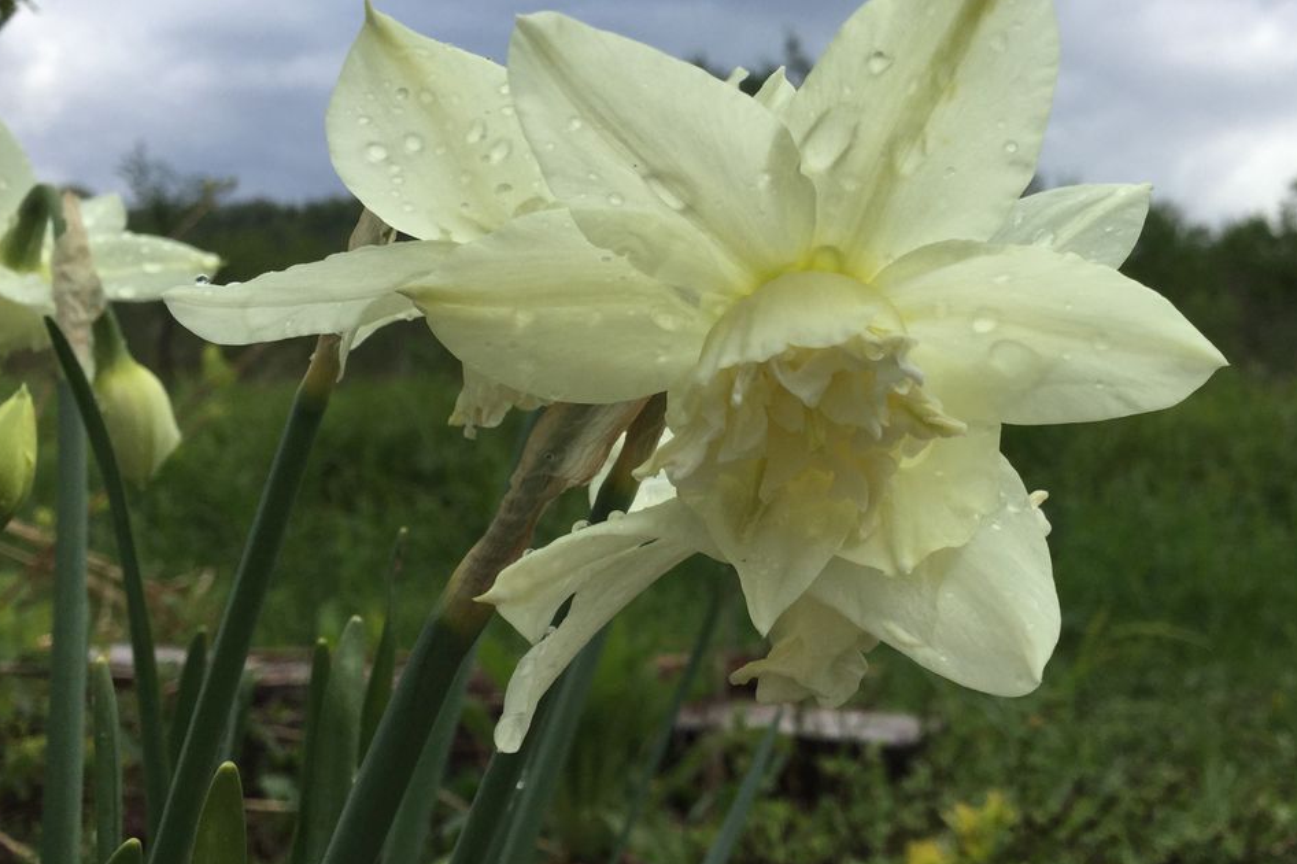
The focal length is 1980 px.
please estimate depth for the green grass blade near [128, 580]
29.4 cm

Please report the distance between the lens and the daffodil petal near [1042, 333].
23.4 cm

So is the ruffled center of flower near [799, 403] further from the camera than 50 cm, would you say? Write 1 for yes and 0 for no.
0

